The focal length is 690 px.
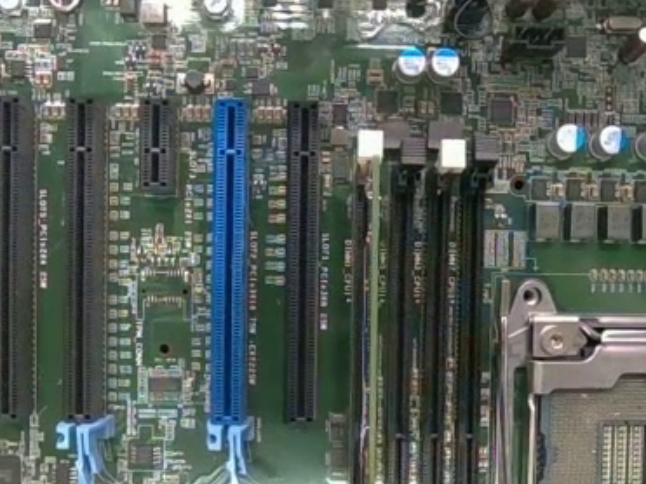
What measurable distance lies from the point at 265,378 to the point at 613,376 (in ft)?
0.33

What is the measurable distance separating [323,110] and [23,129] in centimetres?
8.5

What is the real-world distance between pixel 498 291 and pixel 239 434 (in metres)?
0.09

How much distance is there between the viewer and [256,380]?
0.20m

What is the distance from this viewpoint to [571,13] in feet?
0.68

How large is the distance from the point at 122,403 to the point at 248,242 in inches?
2.34

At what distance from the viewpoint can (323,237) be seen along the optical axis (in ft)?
0.66

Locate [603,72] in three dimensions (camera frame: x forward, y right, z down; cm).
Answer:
(20.6, 8.3, -5.0)

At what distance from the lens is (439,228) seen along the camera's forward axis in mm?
200

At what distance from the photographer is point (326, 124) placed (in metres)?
0.20

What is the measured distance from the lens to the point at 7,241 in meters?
0.20

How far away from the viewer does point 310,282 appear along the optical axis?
20.0cm

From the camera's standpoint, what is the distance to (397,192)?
199 mm

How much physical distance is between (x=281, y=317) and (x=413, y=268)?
1.62 inches

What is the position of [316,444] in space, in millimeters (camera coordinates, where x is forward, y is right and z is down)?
(198, -2, 60)

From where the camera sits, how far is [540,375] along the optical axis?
7.60 inches

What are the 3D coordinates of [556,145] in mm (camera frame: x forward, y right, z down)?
(200, 68, -28)

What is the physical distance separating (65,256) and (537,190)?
0.14 m
